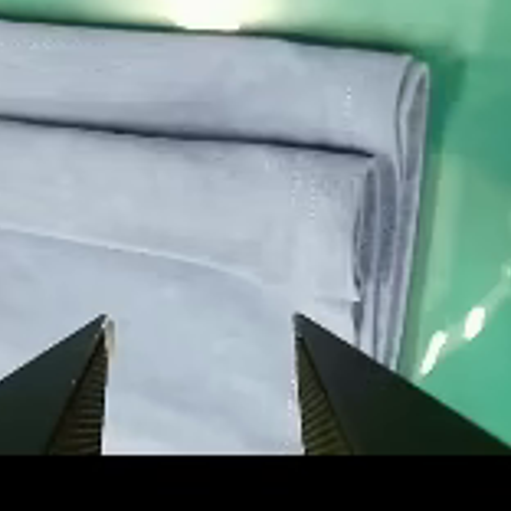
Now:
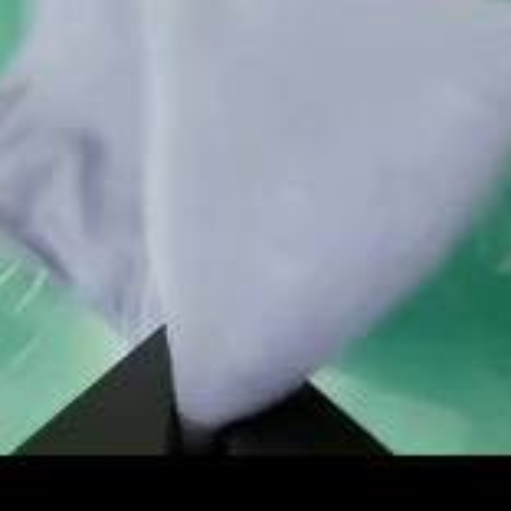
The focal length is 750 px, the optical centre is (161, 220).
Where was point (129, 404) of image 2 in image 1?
on the gripper
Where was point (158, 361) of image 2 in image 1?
on the gripper
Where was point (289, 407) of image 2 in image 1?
on the gripper
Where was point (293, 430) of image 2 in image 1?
on the gripper
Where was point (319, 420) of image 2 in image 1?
on the gripper
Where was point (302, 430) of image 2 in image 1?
on the gripper
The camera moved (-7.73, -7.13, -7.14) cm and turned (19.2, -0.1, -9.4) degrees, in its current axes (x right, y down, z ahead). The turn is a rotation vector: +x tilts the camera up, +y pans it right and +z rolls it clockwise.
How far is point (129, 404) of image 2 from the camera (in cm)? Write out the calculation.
Same point in image 1: it moves with the camera, so can't triangulate
Estimated depth ≈ 12.0 cm
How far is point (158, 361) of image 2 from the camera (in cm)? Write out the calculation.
Same point in image 1: it moves with the camera, so can't triangulate
Estimated depth ≈ 13.8 cm
